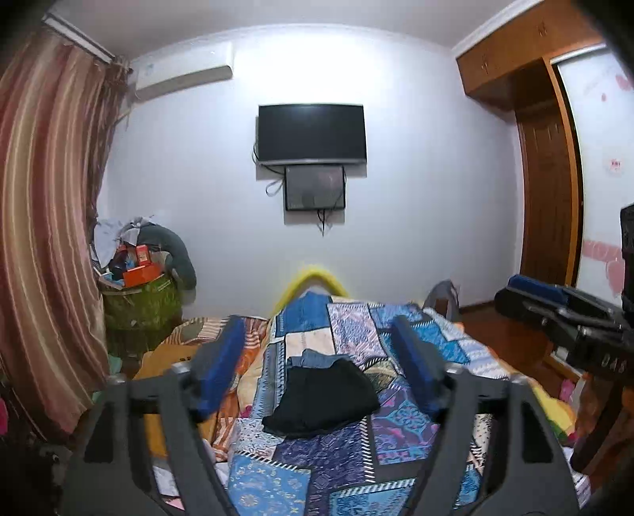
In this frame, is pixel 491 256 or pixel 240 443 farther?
pixel 491 256

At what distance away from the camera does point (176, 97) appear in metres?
1.330

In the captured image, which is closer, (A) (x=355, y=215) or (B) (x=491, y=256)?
(A) (x=355, y=215)

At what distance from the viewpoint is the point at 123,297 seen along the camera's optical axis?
1.110 m

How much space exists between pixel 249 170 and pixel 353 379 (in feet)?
4.691

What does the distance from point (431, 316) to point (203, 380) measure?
3.057 ft

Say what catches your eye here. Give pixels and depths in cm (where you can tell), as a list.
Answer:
- dark TV (310, 132): 144.5 cm
- patchwork bedspread (356, 449): 32.6 cm
- wooden wardrobe (547, 198)

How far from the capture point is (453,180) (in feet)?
5.530

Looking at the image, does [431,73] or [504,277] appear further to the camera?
[504,277]

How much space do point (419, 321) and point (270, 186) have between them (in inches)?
48.40

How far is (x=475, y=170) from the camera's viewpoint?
5.552ft

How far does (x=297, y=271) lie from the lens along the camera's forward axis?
5.536 ft

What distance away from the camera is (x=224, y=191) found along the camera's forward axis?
152.7cm

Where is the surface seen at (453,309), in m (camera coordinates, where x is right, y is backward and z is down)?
(1.015, -1.600, 0.395)

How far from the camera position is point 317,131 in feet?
4.753

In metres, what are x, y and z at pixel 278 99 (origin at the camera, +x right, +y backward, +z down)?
(-0.276, -1.433, -1.086)

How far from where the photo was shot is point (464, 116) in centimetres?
158.7

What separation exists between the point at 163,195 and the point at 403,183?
5.727 ft
